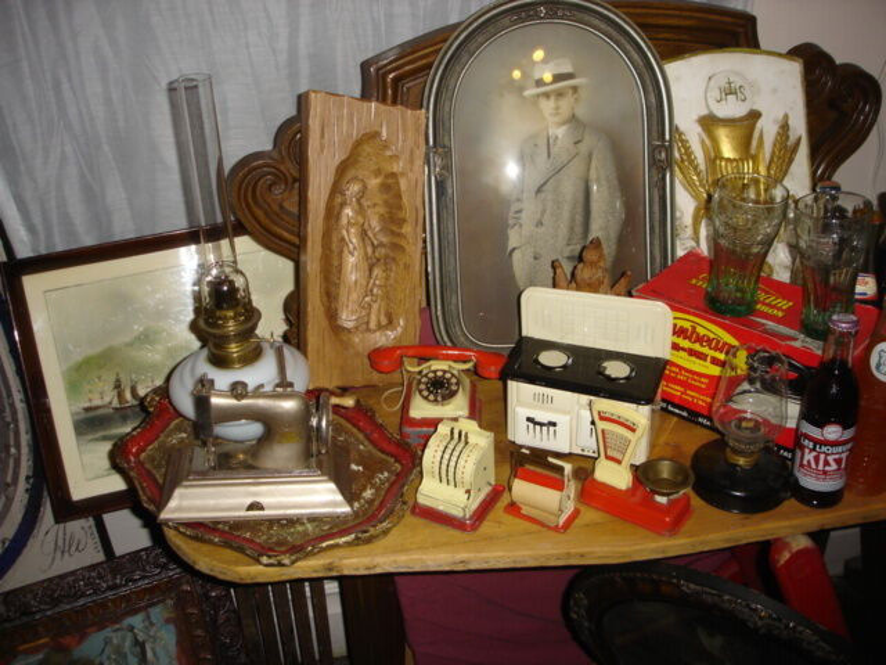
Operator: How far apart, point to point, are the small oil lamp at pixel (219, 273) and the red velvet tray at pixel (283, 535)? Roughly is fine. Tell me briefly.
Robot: Somewhere around 0.3 m.
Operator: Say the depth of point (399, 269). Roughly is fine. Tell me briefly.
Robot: About 1.7 m from the camera.
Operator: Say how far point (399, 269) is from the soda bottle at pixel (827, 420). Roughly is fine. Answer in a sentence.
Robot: I get 0.6 m.
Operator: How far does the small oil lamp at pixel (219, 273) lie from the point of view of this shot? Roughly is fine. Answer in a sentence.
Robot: That's 1.6 m.
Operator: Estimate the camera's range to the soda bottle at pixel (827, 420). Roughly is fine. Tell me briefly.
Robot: 1.5 m, roughly.
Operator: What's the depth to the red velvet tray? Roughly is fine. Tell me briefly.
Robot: Depth: 1.5 m.
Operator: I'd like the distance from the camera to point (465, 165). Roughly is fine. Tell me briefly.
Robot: Estimated at 1.6 m.
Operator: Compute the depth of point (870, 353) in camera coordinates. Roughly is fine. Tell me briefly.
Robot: 1.5 m or so.
